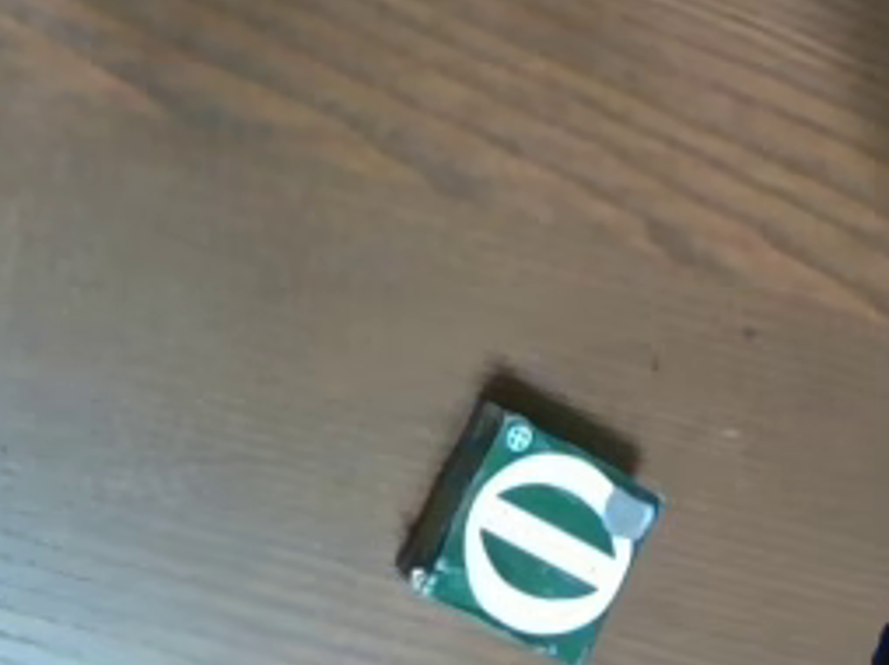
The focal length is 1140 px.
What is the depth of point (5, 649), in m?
0.341
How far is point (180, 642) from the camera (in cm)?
35.3
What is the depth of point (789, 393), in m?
0.402
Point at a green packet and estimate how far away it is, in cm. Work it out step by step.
Pixel: (537, 523)
Edge pixels: (434, 486), (621, 582)
Size in the image = √((621 - 434)² + (582 - 486)²) = 210 px
True size ≈ 6.6 cm
Distance from the camera = focal length · true size / size in the image = 1140 · 6.6 / 210 = 35.8 cm
